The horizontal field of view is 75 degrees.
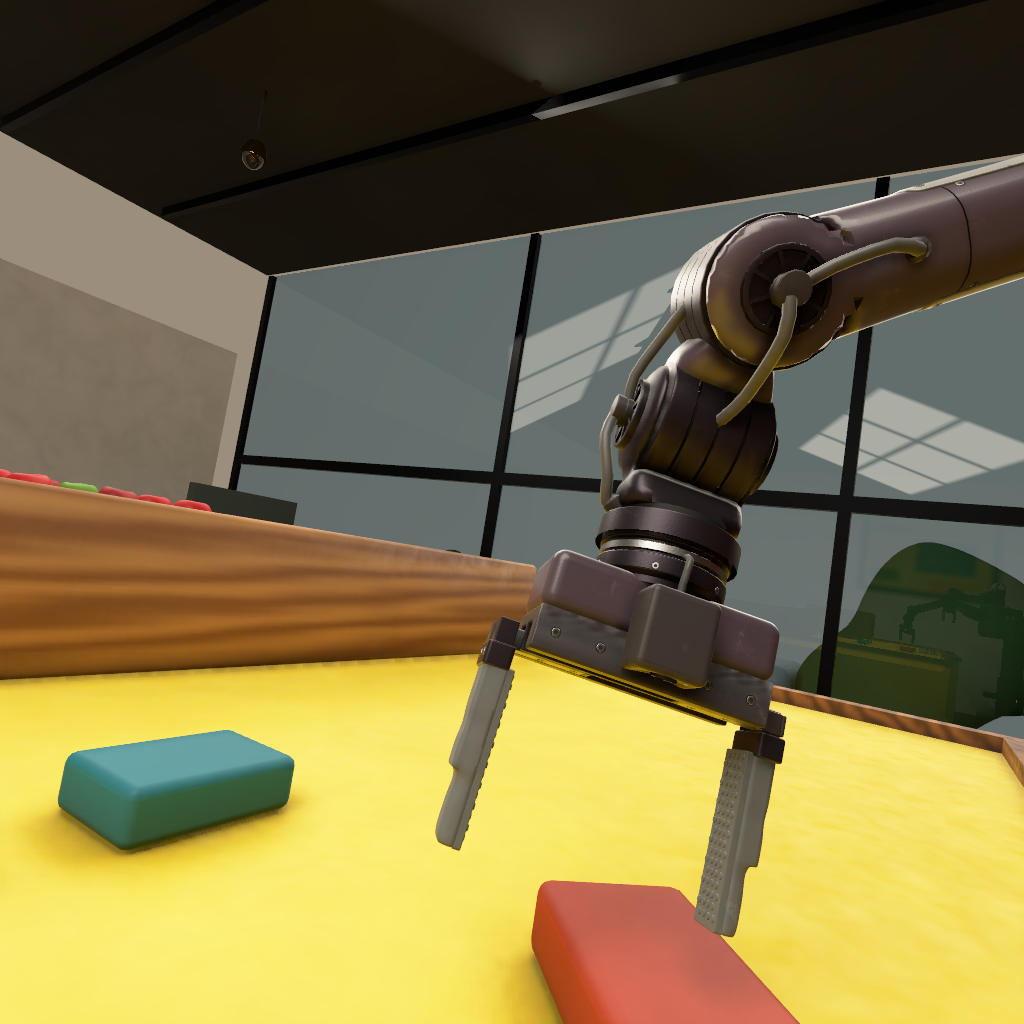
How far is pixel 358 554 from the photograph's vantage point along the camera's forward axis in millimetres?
1158

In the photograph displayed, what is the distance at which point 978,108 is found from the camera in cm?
292.3

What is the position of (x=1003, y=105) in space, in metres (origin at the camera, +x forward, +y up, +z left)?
(2.886, 1.775, -2.146)

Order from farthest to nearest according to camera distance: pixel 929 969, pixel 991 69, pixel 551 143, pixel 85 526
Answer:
pixel 551 143 → pixel 991 69 → pixel 85 526 → pixel 929 969

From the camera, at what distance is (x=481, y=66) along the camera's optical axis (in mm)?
3136

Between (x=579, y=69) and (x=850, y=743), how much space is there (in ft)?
10.251

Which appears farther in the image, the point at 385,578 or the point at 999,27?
the point at 999,27

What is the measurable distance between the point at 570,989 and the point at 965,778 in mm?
973

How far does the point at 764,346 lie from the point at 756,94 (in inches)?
136.08

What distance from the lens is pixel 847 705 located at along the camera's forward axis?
4.652ft

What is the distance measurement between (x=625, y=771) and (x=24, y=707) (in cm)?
62.5

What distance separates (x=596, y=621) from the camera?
0.949ft

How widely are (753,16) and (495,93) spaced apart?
4.080 ft

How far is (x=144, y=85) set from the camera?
3.670 m

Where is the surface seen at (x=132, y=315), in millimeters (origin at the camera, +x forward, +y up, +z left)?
(7914, 2353, 4545)

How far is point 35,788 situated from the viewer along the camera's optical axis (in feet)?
1.562

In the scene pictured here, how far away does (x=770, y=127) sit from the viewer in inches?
127.51

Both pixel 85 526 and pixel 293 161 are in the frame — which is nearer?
pixel 85 526

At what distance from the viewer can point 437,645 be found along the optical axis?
137.0 cm

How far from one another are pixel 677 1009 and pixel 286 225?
223.62 inches

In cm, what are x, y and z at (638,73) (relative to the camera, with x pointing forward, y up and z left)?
(301.4, 200.0, -57.7)

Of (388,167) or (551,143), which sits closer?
(551,143)

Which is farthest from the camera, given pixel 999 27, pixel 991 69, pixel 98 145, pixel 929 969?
pixel 98 145
